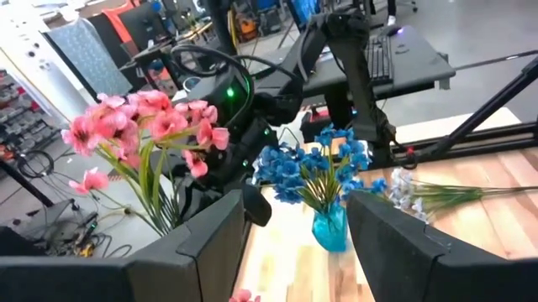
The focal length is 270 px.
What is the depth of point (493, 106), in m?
0.591
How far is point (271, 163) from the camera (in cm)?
43.3
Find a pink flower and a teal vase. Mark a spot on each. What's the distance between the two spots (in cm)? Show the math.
Pink flower: at (81, 137), depth ~ 22.2 cm
Teal vase: at (329, 226), depth ~ 55.6 cm
Offset in the image plane ~ 32.0 cm
Depth offset = 55.6 - 22.2 = 33.4 cm
Total distance = sqrt(offset in the image plane**2 + depth offset**2) = sqrt(32.0**2 + 33.4**2) = 46.3 cm
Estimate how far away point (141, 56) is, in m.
3.668
